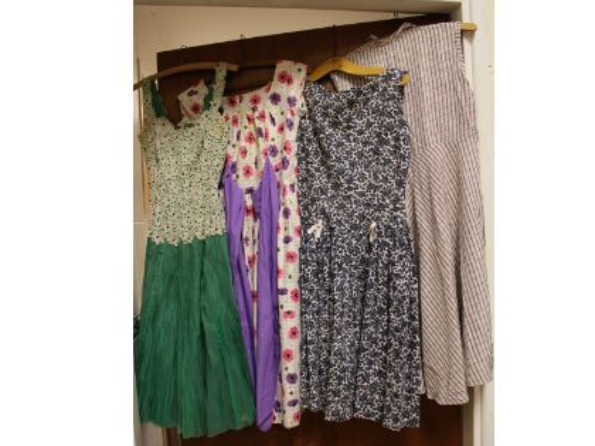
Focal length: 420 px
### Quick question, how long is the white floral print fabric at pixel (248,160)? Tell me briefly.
At full length, the white floral print fabric at pixel (248,160) measures close to 1023 mm.

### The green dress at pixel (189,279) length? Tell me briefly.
Along its longest axis, the green dress at pixel (189,279) measures 1013 mm.

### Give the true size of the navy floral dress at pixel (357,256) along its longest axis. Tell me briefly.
The real-world length of the navy floral dress at pixel (357,256) comes to approximately 879 mm.

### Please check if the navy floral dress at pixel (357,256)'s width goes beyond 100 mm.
yep

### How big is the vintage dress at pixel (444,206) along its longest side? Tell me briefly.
At full length, the vintage dress at pixel (444,206) measures close to 997 mm.

